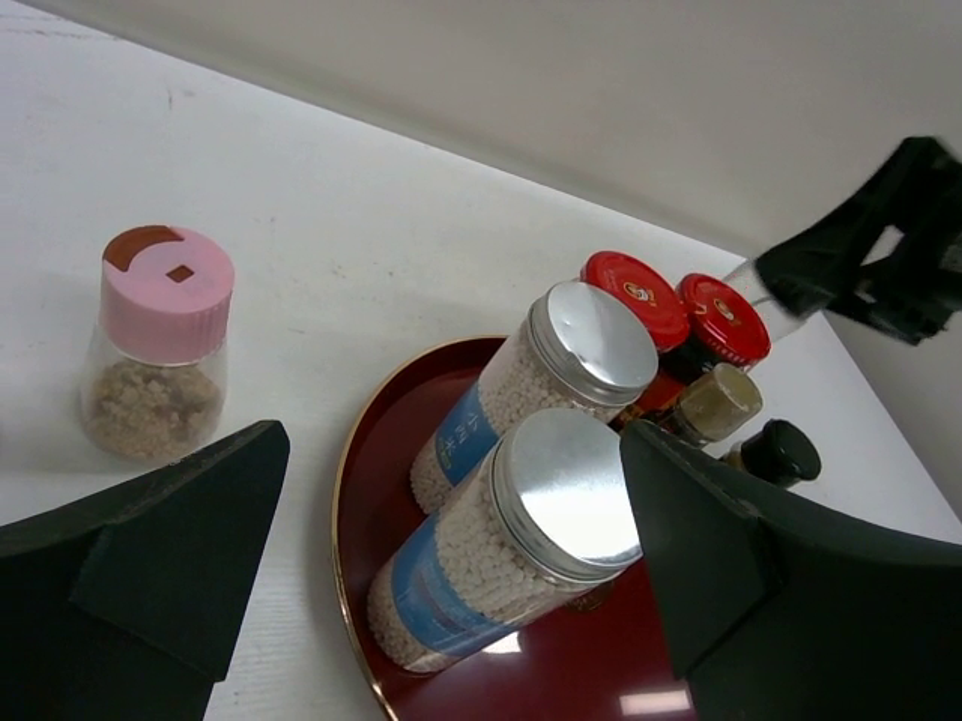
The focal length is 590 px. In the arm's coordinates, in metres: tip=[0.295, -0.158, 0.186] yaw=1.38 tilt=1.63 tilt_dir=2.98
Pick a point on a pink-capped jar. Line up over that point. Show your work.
Pink-capped jar: pixel (155, 368)
Spot straight below the gripper: (284, 639)
Gap right in the picture ≈ -0.086 m
Gap up in the picture ≈ 0.069 m
Picture right, in the arm's axes = (cos(yaw), sin(yaw)) = (cos(1.38), sin(1.38)) = (0.190, 0.982)
Picture up, in the arm's axes = (-sin(yaw), cos(yaw)) = (-0.982, 0.190)
Move = gap right × picture right + gap up × picture up = -0.086 × (0.190, 0.982) + 0.069 × (-0.982, 0.190) = (-0.084, -0.071) m
Target = tip + move = (0.295, -0.158) + (-0.084, -0.071) = (0.211, -0.229) m
Distance to move = √((-0.084)² + (-0.071)²) = 0.110 m
Lined up before moving (within 0.02 m)? 0.110 ≥ 0.02, so no
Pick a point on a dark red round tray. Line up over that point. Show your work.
Dark red round tray: pixel (579, 664)
Spot straight below the gripper: (284, 639)
Gap right in the picture ≈ 0.159 m
Gap up in the picture ≈ 0.010 m (as if seen from straight overhead; perspective puts the point's pixel below the landing spot)
Picture right, in the arm's axes = (cos(yaw), sin(yaw)) = (cos(1.38), sin(1.38)) = (0.190, 0.982)
Picture up, in the arm's axes = (-sin(yaw), cos(yaw)) = (-0.982, 0.190)
Move = gap right × picture right + gap up × picture up = 0.159 × (0.190, 0.982) + 0.010 × (-0.982, 0.190) = (0.020, 0.158) m
Target = tip + move = (0.295, -0.158) + (0.020, 0.158) = (0.315, 0.000) m
Distance to move = √(0.020² + 0.158²) = 0.159 m
Lined up before moving (within 0.02 m)? 0.159 ≥ 0.02, so no
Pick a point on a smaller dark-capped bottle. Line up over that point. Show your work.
Smaller dark-capped bottle: pixel (779, 454)
Spot straight below the gripper: (284, 639)
Gap right in the picture ≈ 0.235 m
Gap up in the picture ≈ 0.105 m
Picture right, in the arm's axes = (cos(yaw), sin(yaw)) = (cos(1.38), sin(1.38)) = (0.190, 0.982)
Picture up, in the arm's axes = (-sin(yaw), cos(yaw)) = (-0.982, 0.190)
Move = gap right × picture right + gap up × picture up = 0.235 × (0.190, 0.982) + 0.105 × (-0.982, 0.190) = (-0.058, 0.251) m
Target = tip + move = (0.295, -0.158) + (-0.058, 0.251) = (0.237, 0.093) m
Distance to move = √((-0.058)² + 0.251²) = 0.258 m
Lined up before moving (within 0.02 m)? 0.258 ≥ 0.02, so no
